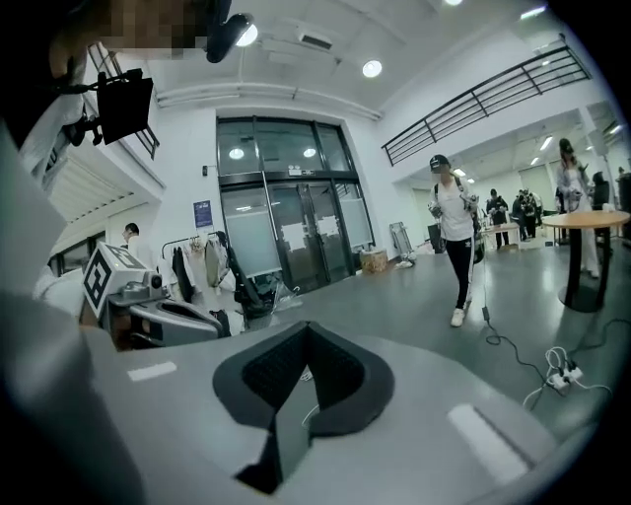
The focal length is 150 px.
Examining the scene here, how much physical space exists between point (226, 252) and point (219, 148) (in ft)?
8.129

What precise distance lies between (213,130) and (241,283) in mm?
3218

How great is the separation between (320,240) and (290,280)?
3.800 ft

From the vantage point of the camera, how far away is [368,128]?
4103 millimetres

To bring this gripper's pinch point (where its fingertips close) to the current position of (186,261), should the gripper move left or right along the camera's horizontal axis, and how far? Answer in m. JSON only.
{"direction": "left", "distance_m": 1.833}

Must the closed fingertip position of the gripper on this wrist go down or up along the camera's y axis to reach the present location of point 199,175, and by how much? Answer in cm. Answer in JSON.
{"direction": "up", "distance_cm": 142.7}

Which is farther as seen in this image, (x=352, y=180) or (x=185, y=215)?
(x=352, y=180)

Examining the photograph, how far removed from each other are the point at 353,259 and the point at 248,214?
2735mm

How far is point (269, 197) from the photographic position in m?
3.052

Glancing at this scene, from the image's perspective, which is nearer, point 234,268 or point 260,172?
point 234,268

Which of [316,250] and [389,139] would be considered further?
[389,139]

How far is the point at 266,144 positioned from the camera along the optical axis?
313.6 centimetres

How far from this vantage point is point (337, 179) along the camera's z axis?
147.78 inches

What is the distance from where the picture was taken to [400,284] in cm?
240.3

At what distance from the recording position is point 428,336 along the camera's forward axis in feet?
3.397

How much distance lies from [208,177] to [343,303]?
3.314 metres

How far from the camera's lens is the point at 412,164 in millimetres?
3455

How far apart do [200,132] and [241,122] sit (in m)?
1.144

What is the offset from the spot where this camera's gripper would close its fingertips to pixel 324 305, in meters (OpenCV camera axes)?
(0.218, 0.912, 2.314)

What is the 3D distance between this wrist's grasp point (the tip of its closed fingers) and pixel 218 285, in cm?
237.7

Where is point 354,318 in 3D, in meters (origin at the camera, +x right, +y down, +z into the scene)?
(0.546, 0.907, 1.790)

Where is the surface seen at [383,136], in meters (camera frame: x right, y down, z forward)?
(2.423, -3.838, 4.109)

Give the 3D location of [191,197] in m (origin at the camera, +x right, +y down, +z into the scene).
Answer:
(-2.163, -0.909, 2.161)

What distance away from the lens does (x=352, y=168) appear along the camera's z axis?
13.233ft

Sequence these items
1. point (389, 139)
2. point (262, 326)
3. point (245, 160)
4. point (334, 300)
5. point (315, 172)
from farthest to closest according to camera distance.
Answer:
point (389, 139) > point (315, 172) > point (245, 160) > point (334, 300) > point (262, 326)

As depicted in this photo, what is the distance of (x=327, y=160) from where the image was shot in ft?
12.335

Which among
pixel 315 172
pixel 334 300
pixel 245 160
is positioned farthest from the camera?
pixel 315 172
